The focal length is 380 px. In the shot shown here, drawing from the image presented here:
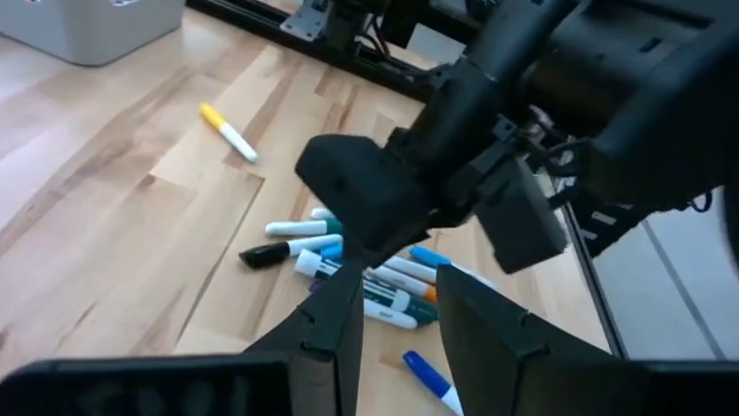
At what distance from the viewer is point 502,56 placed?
18.4cm

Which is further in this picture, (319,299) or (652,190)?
(652,190)

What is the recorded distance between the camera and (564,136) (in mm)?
168

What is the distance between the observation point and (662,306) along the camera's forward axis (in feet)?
6.32

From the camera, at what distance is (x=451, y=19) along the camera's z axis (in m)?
0.80

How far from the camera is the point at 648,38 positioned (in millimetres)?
129

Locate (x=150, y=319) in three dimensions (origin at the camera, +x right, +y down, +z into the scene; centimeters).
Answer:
(-13.8, 7.0, 23.8)

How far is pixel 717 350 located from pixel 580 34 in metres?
2.46

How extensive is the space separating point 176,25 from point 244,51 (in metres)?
0.09

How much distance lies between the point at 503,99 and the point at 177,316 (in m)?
0.23

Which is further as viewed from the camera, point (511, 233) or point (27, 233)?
point (27, 233)

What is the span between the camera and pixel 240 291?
0.27 m

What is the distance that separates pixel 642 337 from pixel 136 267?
82.97 inches

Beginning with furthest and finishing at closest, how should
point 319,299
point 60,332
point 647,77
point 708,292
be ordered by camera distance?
point 708,292 → point 60,332 → point 647,77 → point 319,299

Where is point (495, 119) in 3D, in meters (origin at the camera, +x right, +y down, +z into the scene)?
(0.063, -0.044, 0.193)

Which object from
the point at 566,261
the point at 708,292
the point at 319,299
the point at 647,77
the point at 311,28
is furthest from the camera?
the point at 708,292

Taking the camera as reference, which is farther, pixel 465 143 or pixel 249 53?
pixel 249 53

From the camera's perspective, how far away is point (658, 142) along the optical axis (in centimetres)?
12.7

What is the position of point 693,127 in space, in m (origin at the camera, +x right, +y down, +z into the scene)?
(0.108, -0.027, 0.127)

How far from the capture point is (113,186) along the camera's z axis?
0.30 m

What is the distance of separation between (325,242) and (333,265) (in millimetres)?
26

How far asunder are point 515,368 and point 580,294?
0.40 m

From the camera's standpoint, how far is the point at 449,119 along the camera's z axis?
19.9cm
